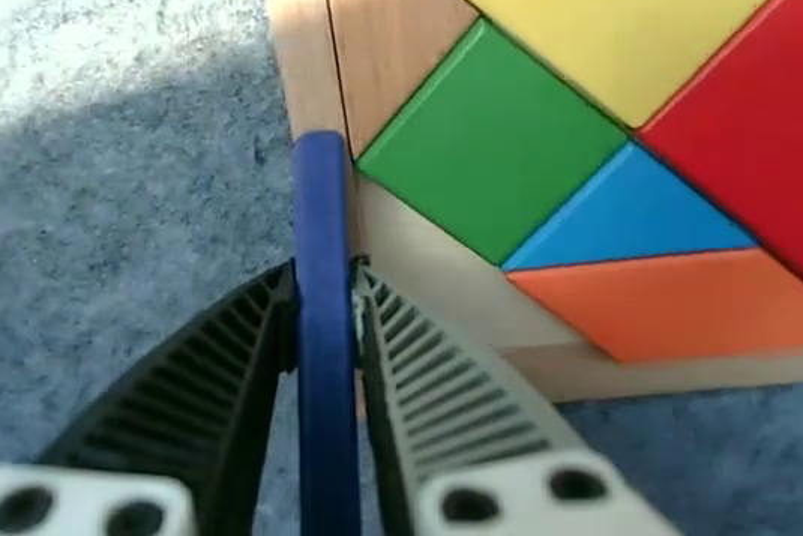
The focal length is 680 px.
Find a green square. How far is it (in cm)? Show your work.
Pixel: (490, 146)
Endpoints: (432, 219), (554, 75)
Size in pixels = √((554 − 432)² + (219 − 75)²) = 189 px
Real size ≈ 3.4 cm
Depth = focal length × real size / size in pixels = 680 × 3.4 / 189 = 12.2 cm
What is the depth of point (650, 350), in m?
0.141
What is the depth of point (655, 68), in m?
0.114
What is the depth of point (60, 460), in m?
0.079
